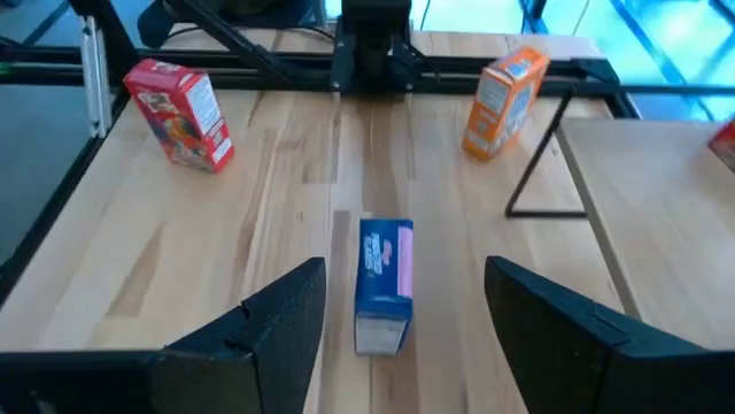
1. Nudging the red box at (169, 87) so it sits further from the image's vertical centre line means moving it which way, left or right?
Left
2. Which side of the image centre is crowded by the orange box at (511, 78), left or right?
Right
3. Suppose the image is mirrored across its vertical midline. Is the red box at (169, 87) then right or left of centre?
Right
